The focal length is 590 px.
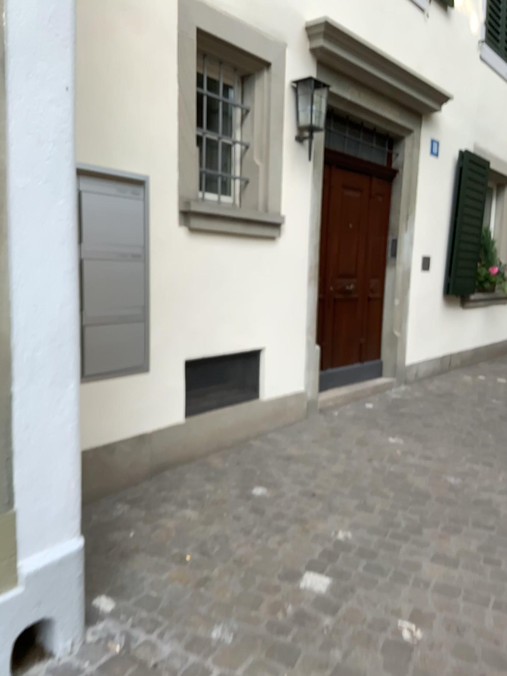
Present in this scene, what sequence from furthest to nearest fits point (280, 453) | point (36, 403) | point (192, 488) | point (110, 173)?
point (280, 453), point (192, 488), point (110, 173), point (36, 403)

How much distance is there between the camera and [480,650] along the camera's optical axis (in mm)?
2008

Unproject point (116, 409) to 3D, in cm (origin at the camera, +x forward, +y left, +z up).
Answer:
(302, 71, -37)

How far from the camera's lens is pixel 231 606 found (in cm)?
218

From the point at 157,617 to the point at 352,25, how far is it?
4273 millimetres

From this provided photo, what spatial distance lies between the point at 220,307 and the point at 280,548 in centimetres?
155

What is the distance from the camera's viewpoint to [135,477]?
3.17 metres

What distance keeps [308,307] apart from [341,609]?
2.49m

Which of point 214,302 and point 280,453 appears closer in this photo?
point 214,302

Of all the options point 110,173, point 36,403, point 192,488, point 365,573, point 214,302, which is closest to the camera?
point 36,403

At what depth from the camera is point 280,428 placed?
429 centimetres

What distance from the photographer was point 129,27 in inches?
113

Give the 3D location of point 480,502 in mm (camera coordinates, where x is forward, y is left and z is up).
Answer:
(3273, -1261, -912)

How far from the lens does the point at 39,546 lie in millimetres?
1722

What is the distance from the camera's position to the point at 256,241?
12.5 ft

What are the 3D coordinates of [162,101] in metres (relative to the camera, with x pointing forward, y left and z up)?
(3.06, 0.47, 1.23)

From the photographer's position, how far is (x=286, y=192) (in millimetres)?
4082

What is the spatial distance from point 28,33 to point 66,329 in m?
0.81

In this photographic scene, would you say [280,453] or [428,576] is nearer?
[428,576]

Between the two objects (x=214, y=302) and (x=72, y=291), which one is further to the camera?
(x=214, y=302)

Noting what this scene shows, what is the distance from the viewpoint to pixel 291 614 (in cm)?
215

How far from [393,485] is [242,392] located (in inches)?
44.1

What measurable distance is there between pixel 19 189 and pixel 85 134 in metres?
1.26
